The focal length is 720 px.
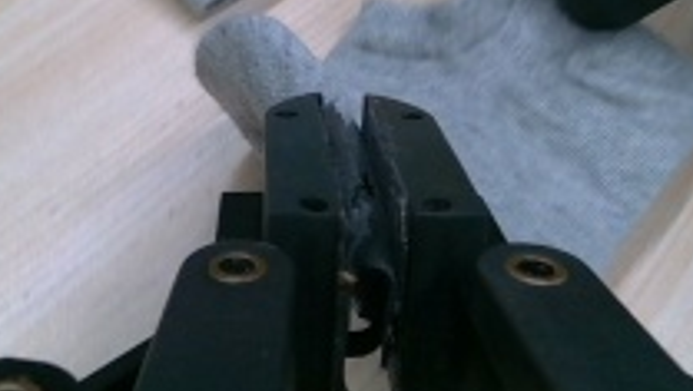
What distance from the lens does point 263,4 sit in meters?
0.188

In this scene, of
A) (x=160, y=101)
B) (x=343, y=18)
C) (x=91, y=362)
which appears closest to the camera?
(x=91, y=362)

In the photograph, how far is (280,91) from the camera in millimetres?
103

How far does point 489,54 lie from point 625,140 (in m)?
0.039

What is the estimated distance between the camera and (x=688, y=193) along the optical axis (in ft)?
0.587

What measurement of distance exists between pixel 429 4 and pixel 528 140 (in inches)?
1.74

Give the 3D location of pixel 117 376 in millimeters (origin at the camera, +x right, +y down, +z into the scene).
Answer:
(-21, 16, 66)

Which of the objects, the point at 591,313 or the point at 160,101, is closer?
the point at 591,313

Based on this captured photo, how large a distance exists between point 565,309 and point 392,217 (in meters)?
0.023

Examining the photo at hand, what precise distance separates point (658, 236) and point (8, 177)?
0.147 metres

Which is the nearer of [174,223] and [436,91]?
[174,223]

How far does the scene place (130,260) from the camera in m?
0.150

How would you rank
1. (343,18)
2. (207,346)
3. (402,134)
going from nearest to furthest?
(207,346)
(402,134)
(343,18)

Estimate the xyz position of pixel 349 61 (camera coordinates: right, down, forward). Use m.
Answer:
(0.001, -0.034, 0.180)

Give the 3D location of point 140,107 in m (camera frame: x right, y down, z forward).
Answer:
(-0.050, -0.021, 0.168)

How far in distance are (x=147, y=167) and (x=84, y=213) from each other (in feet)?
0.057

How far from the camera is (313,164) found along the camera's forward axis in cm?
8.4

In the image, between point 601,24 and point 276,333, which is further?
point 601,24

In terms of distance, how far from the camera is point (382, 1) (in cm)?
18.6

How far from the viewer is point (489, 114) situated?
0.179 metres

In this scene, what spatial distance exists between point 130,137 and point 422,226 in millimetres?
106

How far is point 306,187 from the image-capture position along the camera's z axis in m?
0.081

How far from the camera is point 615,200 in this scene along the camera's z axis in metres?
0.173
